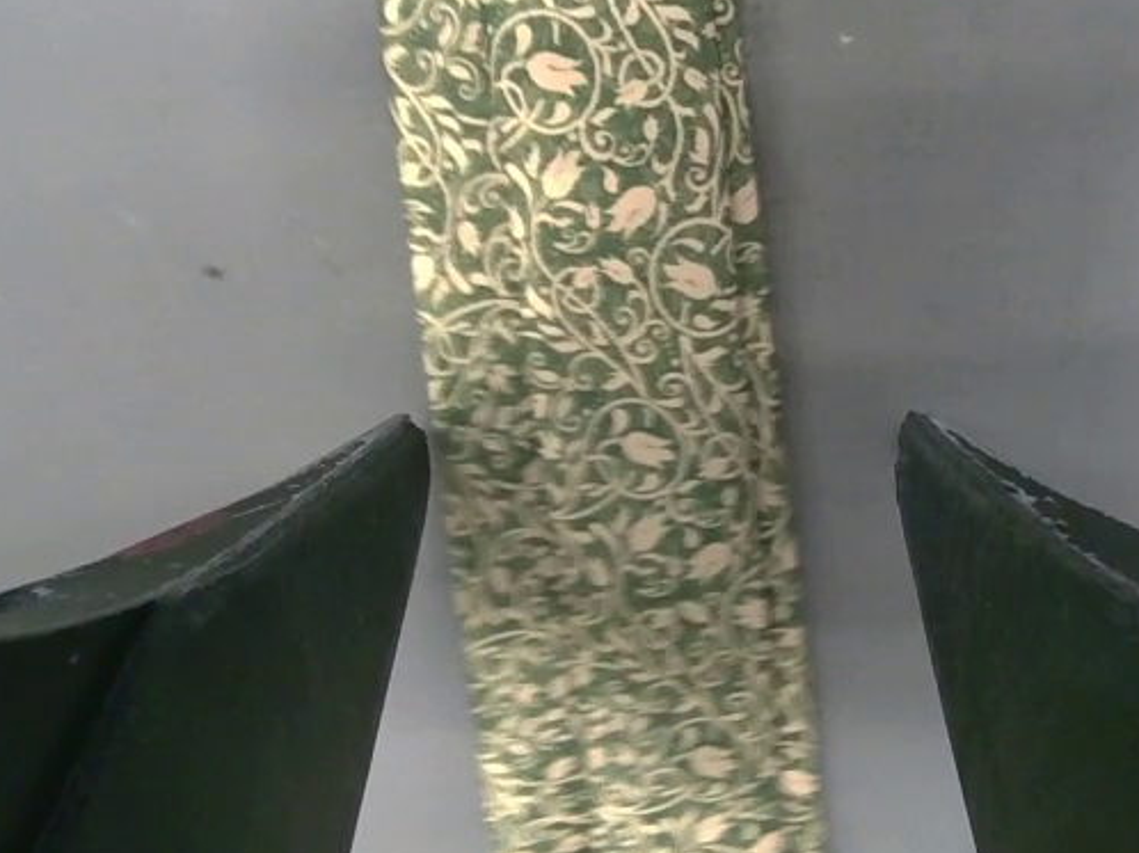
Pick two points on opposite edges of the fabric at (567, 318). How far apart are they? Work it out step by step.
Physical span ≈ 5.7 cm
Opposite edges: (425, 336), (765, 295)
Apparent span = √((765 - 425)² + (336 - 295)²) = 342 px
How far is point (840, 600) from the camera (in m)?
0.160
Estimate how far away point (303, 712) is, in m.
0.096
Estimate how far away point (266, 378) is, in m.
0.152
